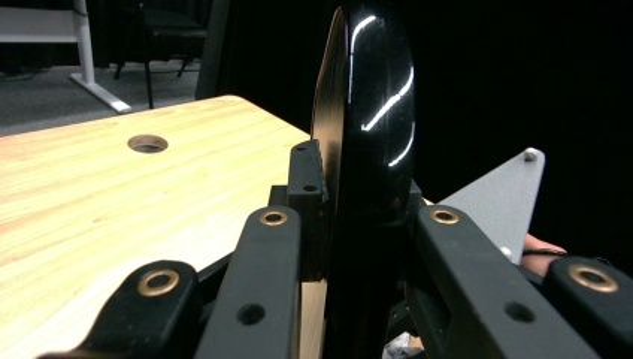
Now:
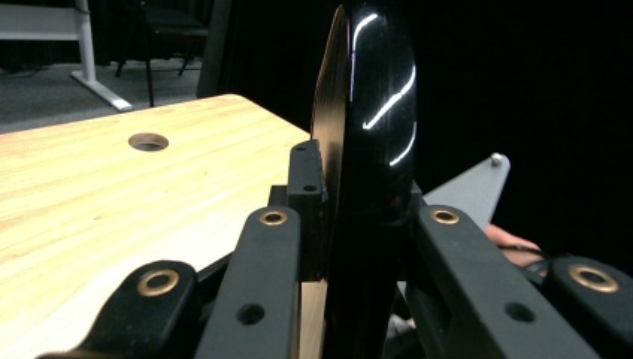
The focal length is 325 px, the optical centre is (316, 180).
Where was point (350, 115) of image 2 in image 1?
[348, 117]
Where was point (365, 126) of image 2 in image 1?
[363, 128]
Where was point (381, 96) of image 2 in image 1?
[379, 98]
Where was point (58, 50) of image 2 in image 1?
[57, 52]
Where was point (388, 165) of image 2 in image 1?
[387, 166]
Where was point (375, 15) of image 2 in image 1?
[373, 17]
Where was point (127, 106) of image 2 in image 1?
[126, 108]
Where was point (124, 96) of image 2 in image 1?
[123, 98]
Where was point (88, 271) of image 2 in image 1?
[88, 273]
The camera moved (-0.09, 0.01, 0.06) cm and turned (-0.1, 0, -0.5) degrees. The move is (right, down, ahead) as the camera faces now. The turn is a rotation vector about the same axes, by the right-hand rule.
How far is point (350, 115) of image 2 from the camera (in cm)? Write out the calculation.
Same point in image 1: (348, 117)
Lens distortion: small
Without the rotation = (348, 117) rotated by (0.1, 0, 0.5) degrees = (349, 117)
Disparity in y = 117 - 115 = 2 px, too small to triangulate
Estimated depth ≈ 7.2 cm
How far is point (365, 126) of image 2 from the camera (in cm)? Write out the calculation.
Same point in image 1: (363, 128)
Lens distortion: small
Without the rotation = (363, 128) rotated by (0.1, 0, 0.5) degrees = (363, 128)
Disparity in x = 363 - 365 = -2 px, too small to triangulate
Estimated depth ≈ 7.2 cm
